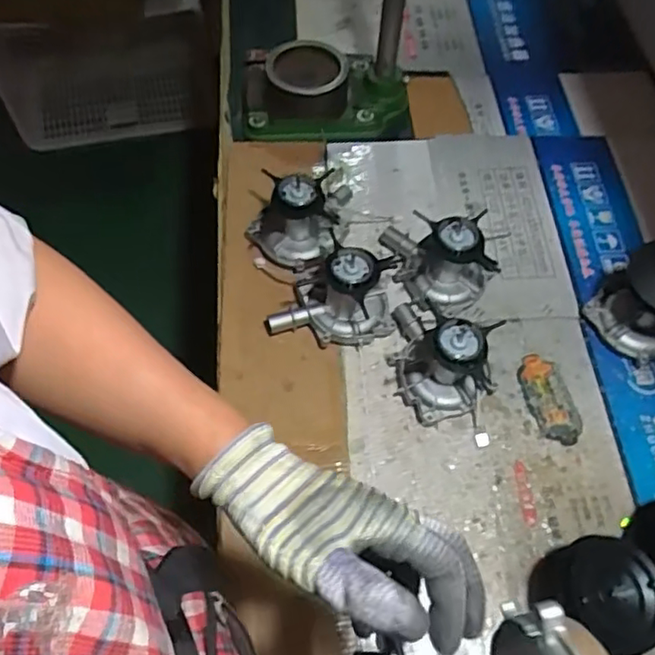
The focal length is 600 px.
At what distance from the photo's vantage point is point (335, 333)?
76.7cm

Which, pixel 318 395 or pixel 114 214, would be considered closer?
pixel 318 395

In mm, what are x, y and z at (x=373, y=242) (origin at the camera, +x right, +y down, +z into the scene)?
(65, -119, 854)

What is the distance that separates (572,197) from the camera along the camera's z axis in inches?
35.81

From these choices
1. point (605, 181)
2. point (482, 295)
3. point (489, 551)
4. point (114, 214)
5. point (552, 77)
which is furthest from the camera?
point (114, 214)

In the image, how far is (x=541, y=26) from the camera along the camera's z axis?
112.5 centimetres

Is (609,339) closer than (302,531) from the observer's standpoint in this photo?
No

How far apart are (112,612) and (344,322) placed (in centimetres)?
58.7

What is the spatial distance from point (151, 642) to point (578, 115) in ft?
3.378

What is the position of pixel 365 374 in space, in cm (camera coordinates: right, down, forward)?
(4.7, 5.9, 75.8)

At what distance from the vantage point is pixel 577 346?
2.564 ft

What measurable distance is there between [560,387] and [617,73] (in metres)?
0.616

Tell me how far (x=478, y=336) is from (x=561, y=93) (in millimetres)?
587

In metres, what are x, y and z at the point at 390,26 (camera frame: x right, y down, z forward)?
(0.090, -0.431, 0.892)

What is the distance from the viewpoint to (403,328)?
0.765 m

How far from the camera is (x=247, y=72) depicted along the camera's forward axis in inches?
40.56

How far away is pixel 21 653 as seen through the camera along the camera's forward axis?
0.171 metres

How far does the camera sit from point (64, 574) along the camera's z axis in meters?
0.183

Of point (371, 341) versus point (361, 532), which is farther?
point (371, 341)

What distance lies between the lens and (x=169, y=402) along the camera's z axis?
327mm

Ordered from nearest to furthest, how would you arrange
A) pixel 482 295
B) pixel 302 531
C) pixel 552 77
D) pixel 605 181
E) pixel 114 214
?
pixel 302 531 → pixel 482 295 → pixel 605 181 → pixel 552 77 → pixel 114 214

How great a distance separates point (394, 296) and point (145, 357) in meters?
0.521

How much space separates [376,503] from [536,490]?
44.0 cm
